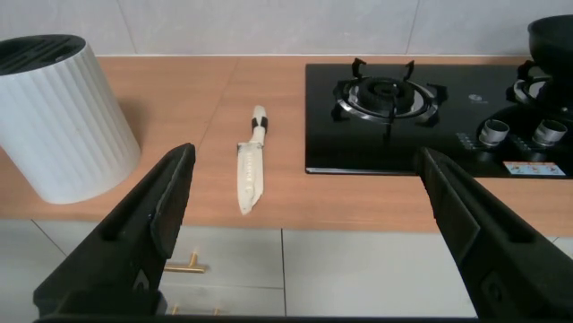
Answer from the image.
Of pixel (346, 157) and pixel (328, 21), the more remote from the camera is pixel (328, 21).
The depth gap between pixel (108, 180) and the farther pixel (242, 119) is 14.1 cm.
In terms of distance to the camera, between pixel (247, 162) and pixel (519, 42) the larger belongs to pixel (519, 42).
The straight-line distance between pixel (346, 157) and pixel (247, 162) is 16.3 cm.
Seen from the camera, pixel (254, 161) lies at a depth of 46.7 cm.
distance from pixel (519, 42) to pixel (254, 161) is roughly 81.6 cm
The distance from pixel (328, 21) to pixel (242, 119) is 40.1 cm.
